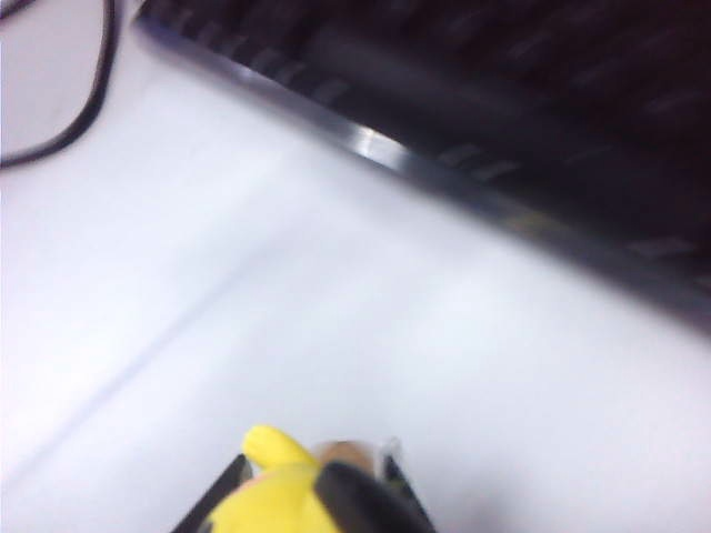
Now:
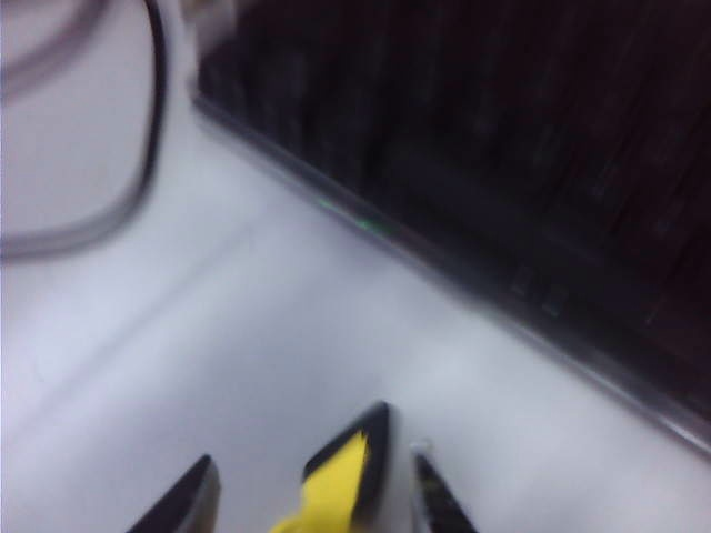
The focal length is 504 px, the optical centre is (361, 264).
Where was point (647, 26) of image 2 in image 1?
out of view
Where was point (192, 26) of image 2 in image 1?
out of view
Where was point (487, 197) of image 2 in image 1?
[402, 80]
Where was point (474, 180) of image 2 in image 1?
[390, 65]
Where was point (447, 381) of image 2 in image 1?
[383, 279]
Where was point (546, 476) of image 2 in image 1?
[482, 364]
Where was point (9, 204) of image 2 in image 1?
out of view
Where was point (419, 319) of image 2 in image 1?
[356, 223]
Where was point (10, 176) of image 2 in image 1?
out of view
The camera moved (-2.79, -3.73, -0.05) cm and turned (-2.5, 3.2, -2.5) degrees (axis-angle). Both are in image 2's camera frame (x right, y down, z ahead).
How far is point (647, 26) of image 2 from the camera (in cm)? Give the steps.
In image 1: out of view, so can't triangulate
Estimated depth ≈ 14.4 cm
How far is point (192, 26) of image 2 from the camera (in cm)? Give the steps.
In image 1: out of view, so can't triangulate
Estimated depth ≈ 19.5 cm
